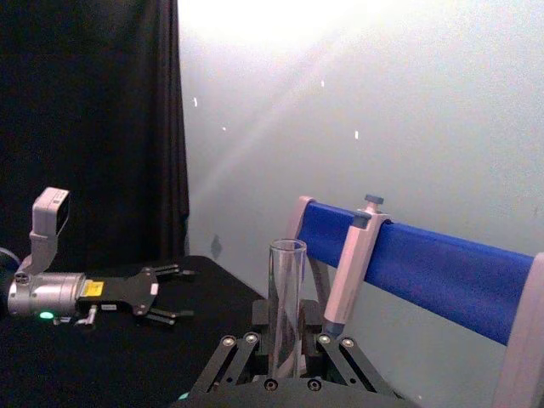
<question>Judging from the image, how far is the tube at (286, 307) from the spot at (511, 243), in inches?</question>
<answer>About 12.5 inches</answer>
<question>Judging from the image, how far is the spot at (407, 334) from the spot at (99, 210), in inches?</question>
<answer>About 33.6 inches</answer>
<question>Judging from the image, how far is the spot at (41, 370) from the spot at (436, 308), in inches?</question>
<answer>About 21.1 inches</answer>
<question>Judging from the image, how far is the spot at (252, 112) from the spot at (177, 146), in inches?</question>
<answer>About 15.6 inches</answer>
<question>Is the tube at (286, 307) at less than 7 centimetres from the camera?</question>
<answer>No</answer>
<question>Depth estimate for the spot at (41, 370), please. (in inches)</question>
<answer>About 19.0 inches</answer>
